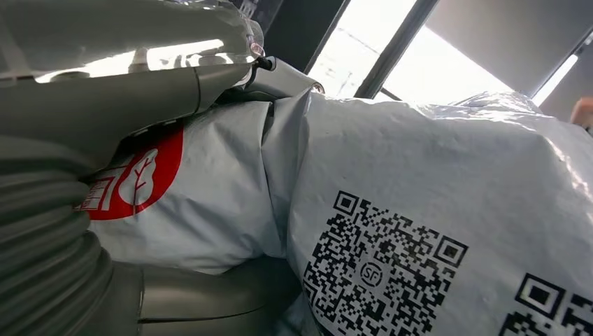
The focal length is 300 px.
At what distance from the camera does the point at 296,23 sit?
29.4cm

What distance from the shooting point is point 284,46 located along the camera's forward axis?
0.302 meters
